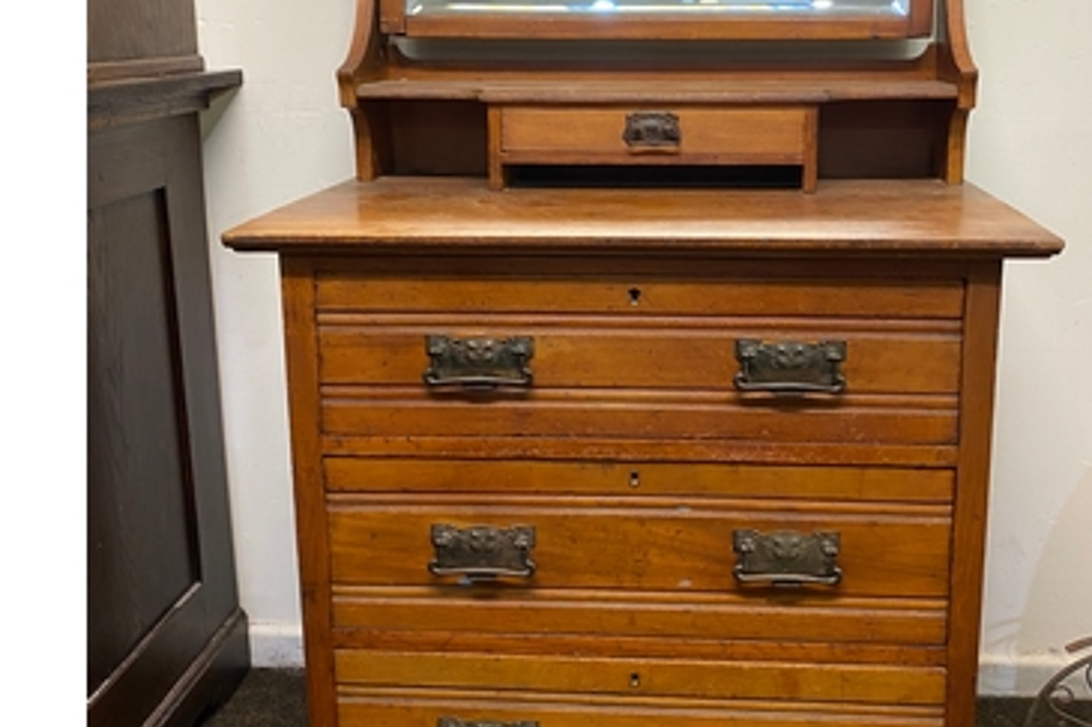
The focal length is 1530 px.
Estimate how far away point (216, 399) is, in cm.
215.2
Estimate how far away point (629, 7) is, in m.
1.919
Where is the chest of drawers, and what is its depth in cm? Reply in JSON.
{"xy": [644, 540], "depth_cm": 164.2}
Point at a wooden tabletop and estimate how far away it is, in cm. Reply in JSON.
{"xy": [644, 219], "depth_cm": 161.5}
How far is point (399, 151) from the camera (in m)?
1.978
